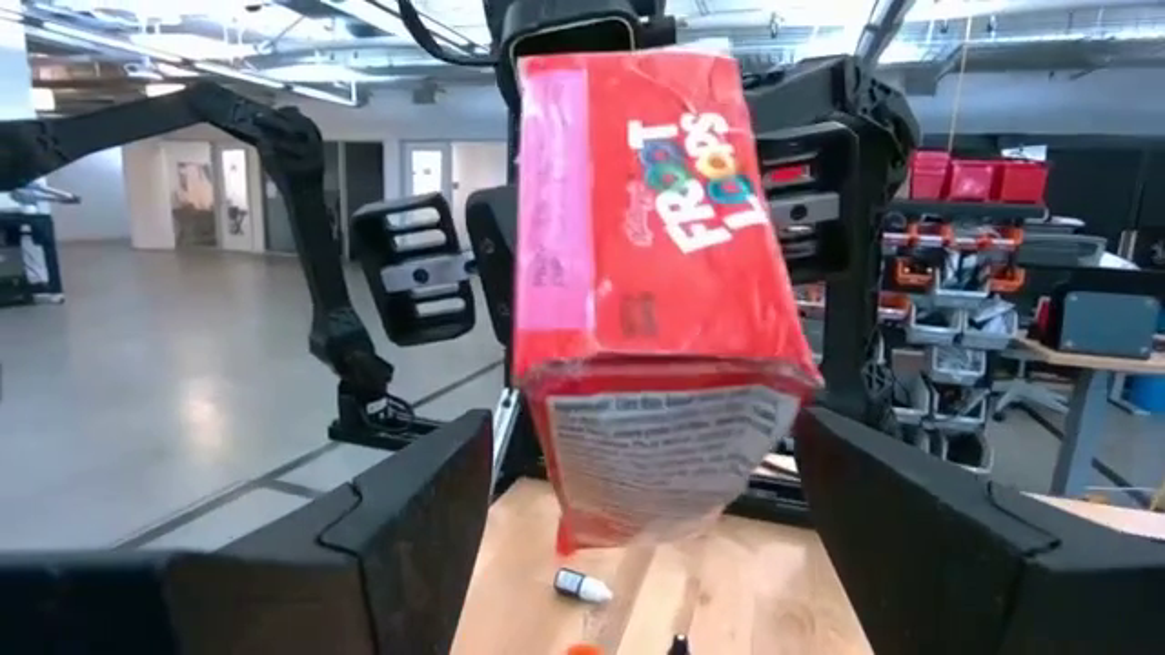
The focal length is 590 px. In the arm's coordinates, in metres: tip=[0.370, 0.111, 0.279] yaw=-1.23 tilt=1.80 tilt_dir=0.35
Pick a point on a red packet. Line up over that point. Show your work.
Red packet: at (665, 372)
Going straight down, the gripper lands: below the image
Gap right in the image ≈ 0.000 m
Gap up in the image ≈ -0.022 m (measured in the arm's xy plane; from this camera angle, the point appears above the landing spot)
Image right, in the arm's axes = (cos(yaw), sin(yaw)) = (cos(-1.23), sin(-1.23)) = (0.334, -0.942)
Image up, in the arm's axes = (-sin(yaw), cos(yaw)) = (0.942, 0.334)
Move = gap right * image right + gap up * image up = 0.000 * (0.334, -0.942) + (-0.022) * (0.942, 0.334) = (-0.021, -0.007) m
Target = tip + move = (0.370, 0.111) + (-0.021, -0.007) = (0.349, 0.104) m
Distance to move = sqrt((-0.021)^2 + (-0.007)^2) = 0.022 m
Lined up already (within 0.02 m)? 0.022 >= 0.02, so no
